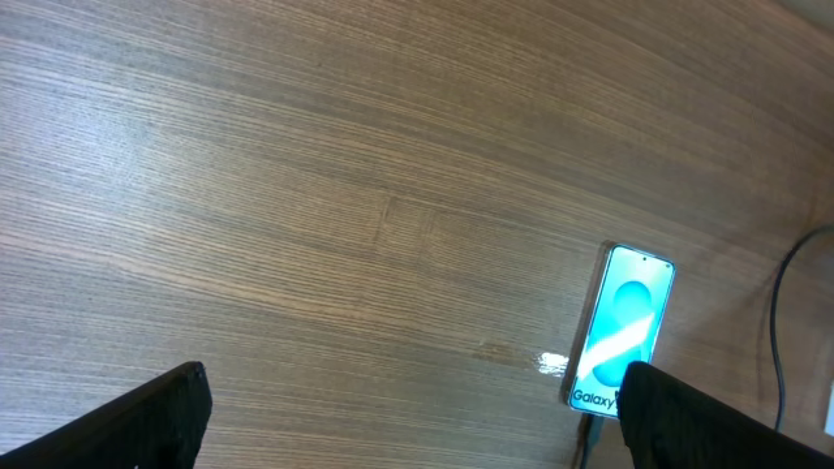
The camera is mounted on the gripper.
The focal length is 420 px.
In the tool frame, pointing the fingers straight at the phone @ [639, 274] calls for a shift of 19.3 centimetres right and 11.9 centimetres down.
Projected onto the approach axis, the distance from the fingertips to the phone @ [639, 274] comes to 24.5 centimetres.
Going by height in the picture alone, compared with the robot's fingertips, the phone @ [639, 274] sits higher.
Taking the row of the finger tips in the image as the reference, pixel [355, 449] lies below it.
